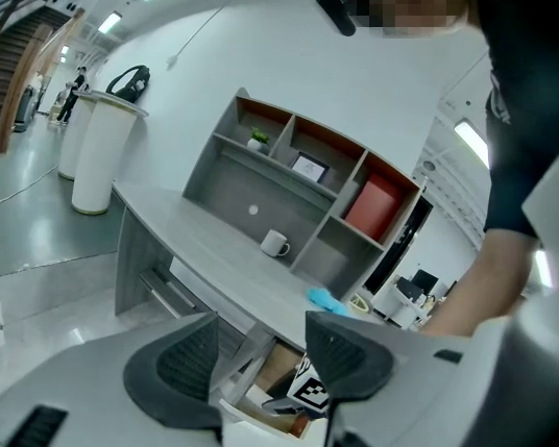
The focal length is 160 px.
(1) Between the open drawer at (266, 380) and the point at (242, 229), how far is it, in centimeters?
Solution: About 63.2 cm
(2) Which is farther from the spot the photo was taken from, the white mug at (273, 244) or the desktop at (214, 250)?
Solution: The white mug
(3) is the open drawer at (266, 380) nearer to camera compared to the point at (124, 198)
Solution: Yes
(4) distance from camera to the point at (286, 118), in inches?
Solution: About 25.1 in
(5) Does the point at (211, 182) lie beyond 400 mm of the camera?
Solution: Yes
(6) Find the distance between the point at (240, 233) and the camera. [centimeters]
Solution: About 70.4 cm
